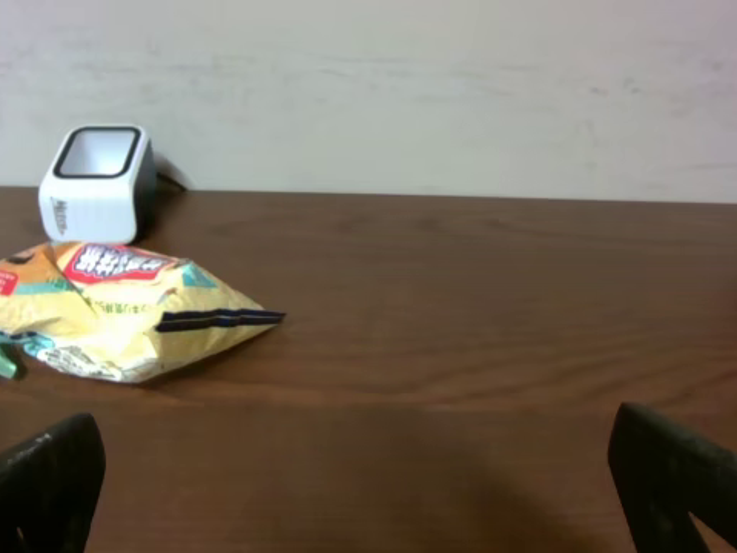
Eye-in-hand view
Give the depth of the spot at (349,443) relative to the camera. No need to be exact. approximately 298 millimeters
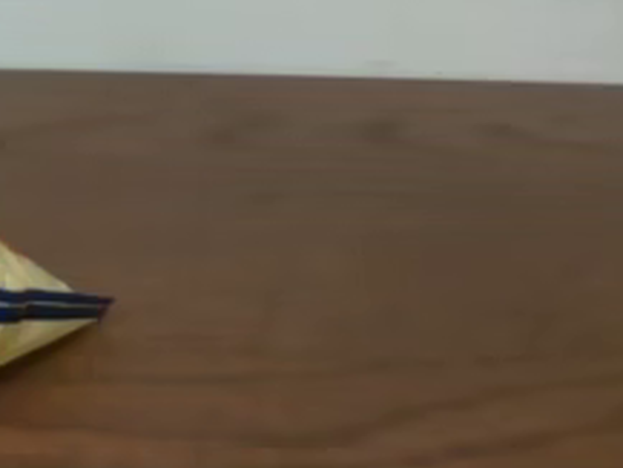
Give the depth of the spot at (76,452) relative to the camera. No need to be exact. approximately 324 millimeters
